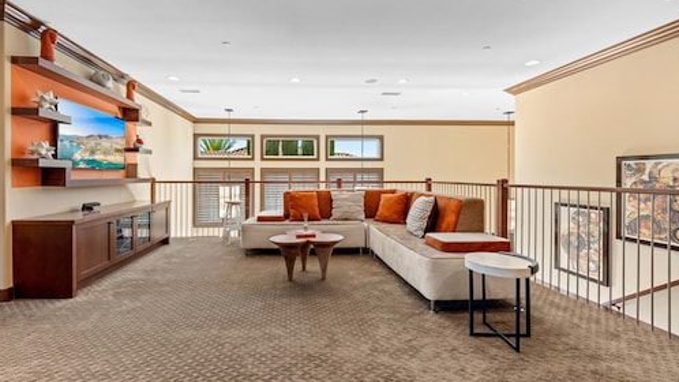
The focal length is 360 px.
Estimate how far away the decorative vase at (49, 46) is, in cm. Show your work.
Edge pixels: (50, 27), (45, 60)
Physical size ≈ 32.7 cm
Size in pixels = √((50 - 45)² + (60 - 27)²) = 33 px
Distance from the camera = focal length × physical size / size in pixels = 360 × 32.7 / 33 = 356.7 cm
